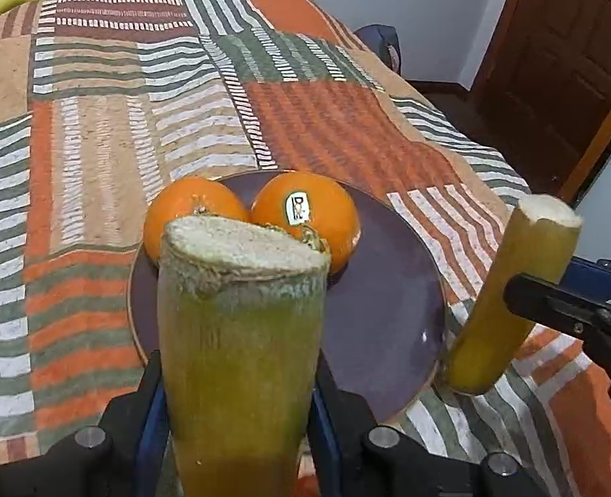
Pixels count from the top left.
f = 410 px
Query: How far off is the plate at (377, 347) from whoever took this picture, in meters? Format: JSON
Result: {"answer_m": 0.236}
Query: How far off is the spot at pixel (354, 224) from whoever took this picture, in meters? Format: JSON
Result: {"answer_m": 0.240}
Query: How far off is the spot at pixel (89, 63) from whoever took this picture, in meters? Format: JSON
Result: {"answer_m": 0.347}
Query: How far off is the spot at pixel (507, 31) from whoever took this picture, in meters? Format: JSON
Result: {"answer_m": 1.709}
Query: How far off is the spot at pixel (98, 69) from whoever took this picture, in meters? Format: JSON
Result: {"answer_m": 0.350}
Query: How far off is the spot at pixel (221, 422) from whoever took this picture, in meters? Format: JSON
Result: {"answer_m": 0.079}
